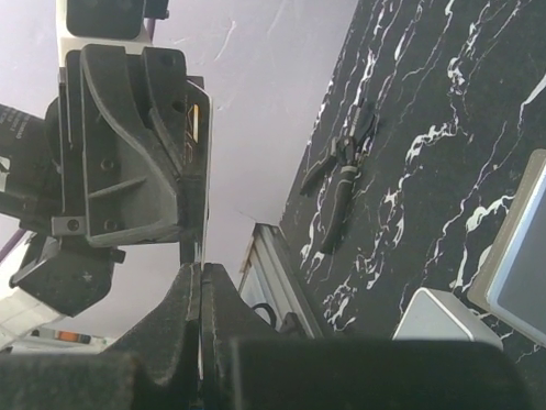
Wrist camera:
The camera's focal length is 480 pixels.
(1) Which is more close to camera, the point at column 278, row 66 or the point at column 256, row 228? Reply in plain English.
Solution: The point at column 278, row 66 is nearer the lens.
(2) What's the distance to the point at column 112, row 311 from the camera position? Reply in plain English.
Solution: I'd say 80.2 centimetres.
(3) Tell me the distance from the viewpoint to the point at column 110, row 222. Reply in plain English.
Solution: 21.1 centimetres from the camera.
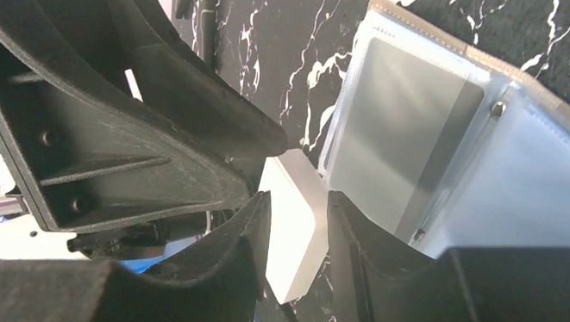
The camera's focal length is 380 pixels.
(4) Which is more close to camera, the point at column 281, row 291 or the point at column 382, row 106? Reply in plain English.
Solution: The point at column 382, row 106 is nearer the lens.
(5) What's the distance to the point at column 322, row 58 from the camera position? Reply in plain English.
Solution: I'd say 23.0 centimetres.
(6) Tell me the distance from the viewpoint to the point at column 429, row 16. Reply in plain English.
Solution: 15.6 centimetres from the camera.
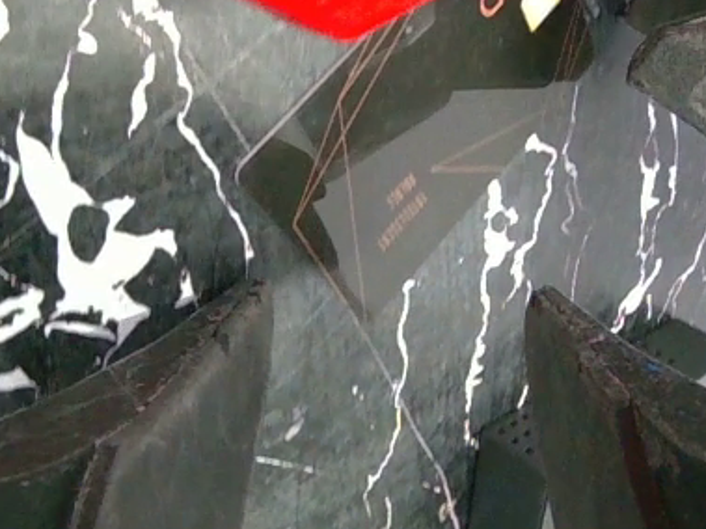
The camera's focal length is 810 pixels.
(7) Which is more close to camera, the point at column 291, row 265 or the point at column 516, row 142? Reply in plain English.
Solution: The point at column 291, row 265 is nearer the lens.
(8) What's the distance to the point at column 353, row 325 from the camera position? Reply in plain English.
Solution: I'd say 17.4 centimetres.
(9) Tell me the distance from the viewpoint to the point at column 43, row 136. Reply in plain English.
Solution: 11.6 centimetres from the camera.
